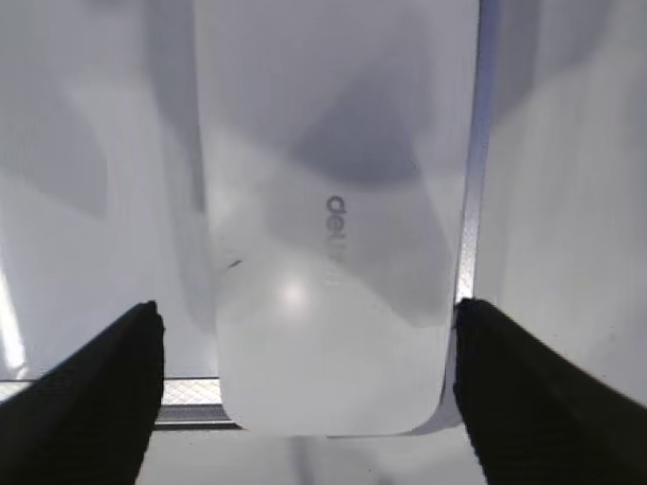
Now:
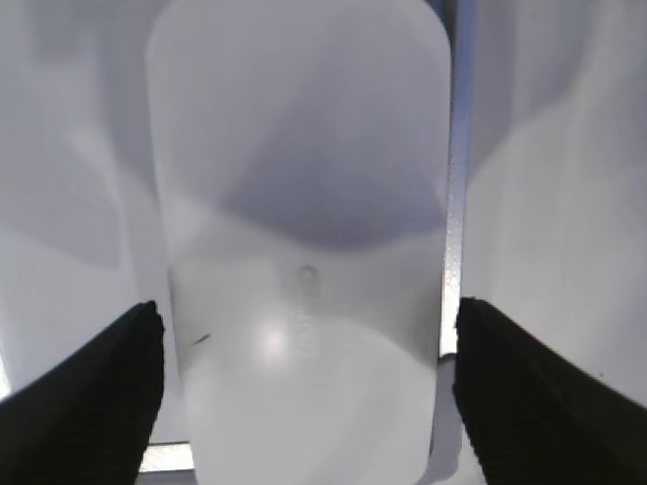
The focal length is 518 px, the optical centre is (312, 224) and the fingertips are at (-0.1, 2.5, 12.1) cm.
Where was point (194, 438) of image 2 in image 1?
[224, 371]
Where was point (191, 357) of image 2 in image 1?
[223, 284]
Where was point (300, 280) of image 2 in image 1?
[327, 211]
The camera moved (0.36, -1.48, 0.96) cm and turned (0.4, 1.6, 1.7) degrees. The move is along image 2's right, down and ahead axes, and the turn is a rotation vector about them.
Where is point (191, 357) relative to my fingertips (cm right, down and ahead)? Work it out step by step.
Match in image 1: (223, 284)
Lens distortion: small
Without the rotation = (223, 284) rotated by (-0.4, -1.6, -1.7) degrees = (210, 291)
Shift in y = 291 - 357 = -66 px
Pixels from centre = 291 - 224 = 67 px
Depth = (focal length * move down - pixels from centre * move ahead) / shift = (518 * (-1.48) - 67 * 0.96) / (-66) = (-766.64 - 64.32) / (-66) = -830.96 / (-66) = 12.6 cm
Right of the camera = (x - centre x) * depth / focal length = (191 - 312) * 12.6 / 518 = -2.9 cm
Down from the camera = (y - centre y) * depth / focal length = (357 - 224) * 12.6 / 518 = 3.2 cm
From the fingertips = (right, down, depth) - fingertips = (-2.9, 3.2, 12.6) - (-0.1, 2.5, 12.1) = (-2.8, 0.7, 0.5) cm
Between the fingers? maybe
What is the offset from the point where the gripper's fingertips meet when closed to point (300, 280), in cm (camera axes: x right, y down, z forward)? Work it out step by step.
Match in image 1: (327, 211)
Lens distortion: small
Without the rotation = (327, 211) rotated by (-0.4, -1.6, -1.7) degrees = (312, 214)
Shift in y = 214 - 280 = -66 px
Pixels from centre = 214 - 224 = -10 px
Depth = (focal length * move down - pixels from centre * move ahead) / shift = (518 * (-1.48) - (-10) * 0.96) / (-66) = (-766.64 - (-9.6)) / (-66) = -757.04 / (-66) = 11.5 cm
Right of the camera = (x - centre x) * depth / focal length = (300 - 312) * 11.5 / 518 = -0.3 cm
Down from the camera = (y - centre y) * depth / focal length = (280 - 224) * 11.5 / 518 = 1.2 cm
From the fingertips = (right, down, depth) - fingertips = (-0.3, 1.2, 11.5) - (-0.1, 2.5, 12.1) = (-0.2, -1.3, -0.6) cm
Between the fingers? maybe
